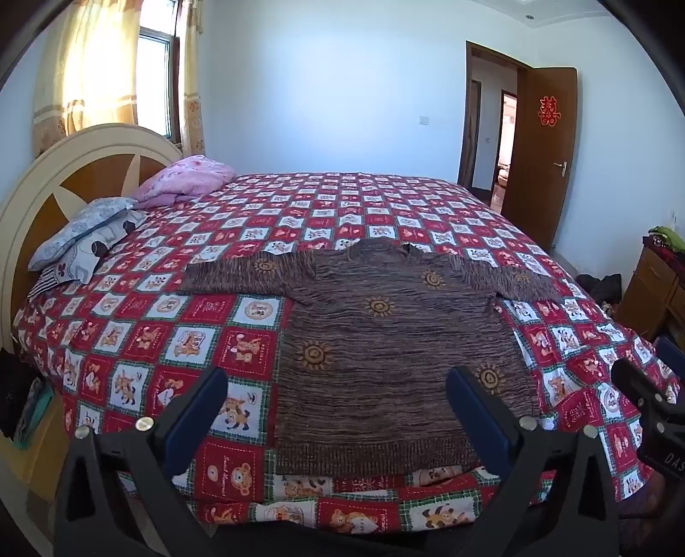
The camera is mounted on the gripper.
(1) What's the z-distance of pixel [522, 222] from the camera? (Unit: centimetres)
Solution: 227.9 cm.
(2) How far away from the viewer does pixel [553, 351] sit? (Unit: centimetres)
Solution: 35.4 cm.
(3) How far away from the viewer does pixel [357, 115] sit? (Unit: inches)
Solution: 79.2 in.
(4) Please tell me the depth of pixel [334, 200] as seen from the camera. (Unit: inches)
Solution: 39.8 in.
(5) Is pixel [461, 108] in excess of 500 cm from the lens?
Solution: No.
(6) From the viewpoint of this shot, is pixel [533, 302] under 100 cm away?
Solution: Yes.
